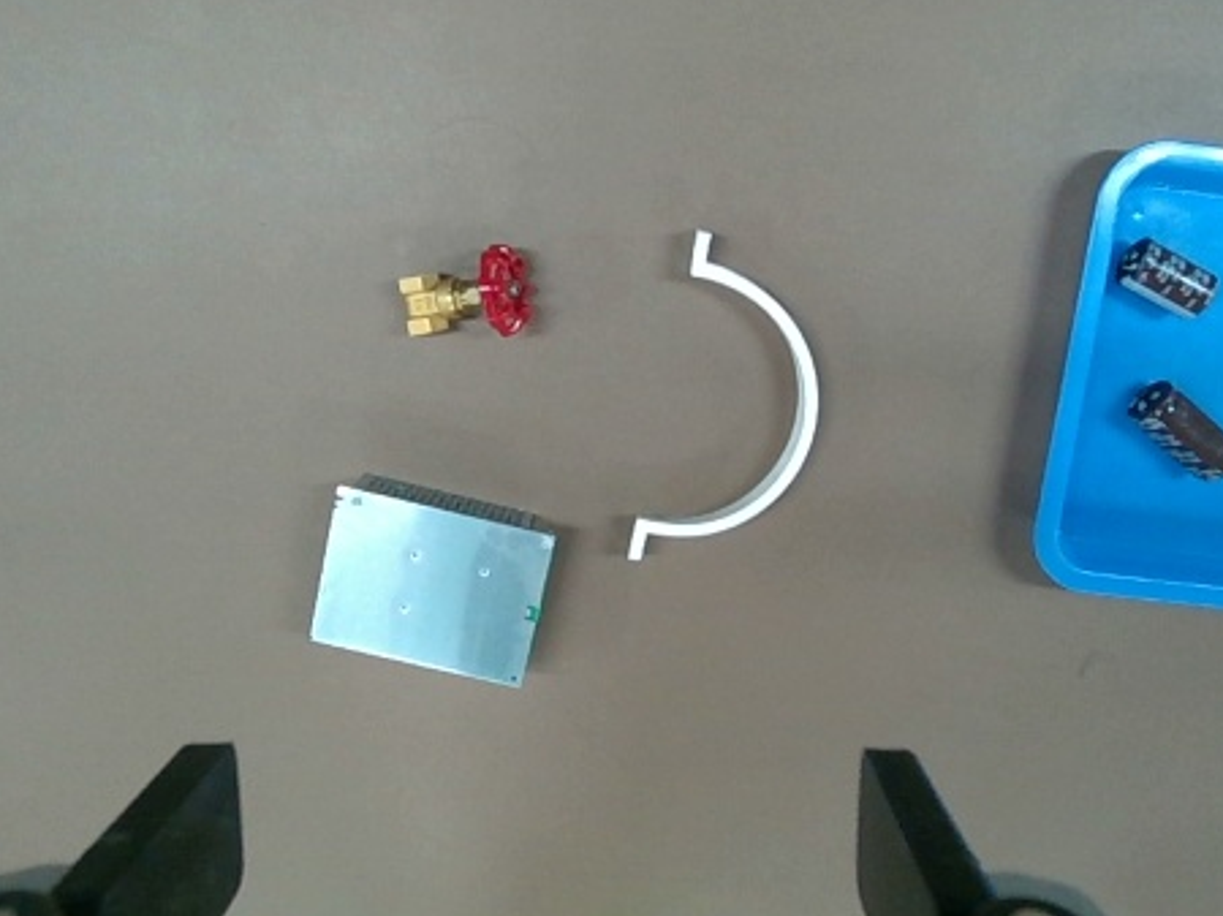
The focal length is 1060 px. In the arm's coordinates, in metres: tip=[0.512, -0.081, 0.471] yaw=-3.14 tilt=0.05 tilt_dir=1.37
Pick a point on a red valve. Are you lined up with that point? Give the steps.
Red valve: pixel (506, 289)
Going straight down, the gripper lands at: (606, 403)
Offset right in the picture ≈ -0.053 m
Offset up in the picture ≈ 0.071 m
Picture right, in the arm's axes = (cos(yaw), sin(yaw)) = (cos(-3.14), sin(-3.14)) = (-1.000, -0.002)
Picture up, in the arm's axes = (-sin(yaw), cos(yaw)) = (0.002, -1.000)
Move = offset right × picture right + offset up × picture up = -0.053 × (-1.000, -0.002) + 0.071 × (0.002, -1.000) = (0.053, -0.071) m
New position = tip + move = (0.512, -0.081) + (0.053, -0.071) = (0.565, -0.152) m
Distance to move = √(0.053² + (-0.071)²) = 0.089 m
Lined up (within 0.02 m)? 0.089 ≥ 0.02, so no
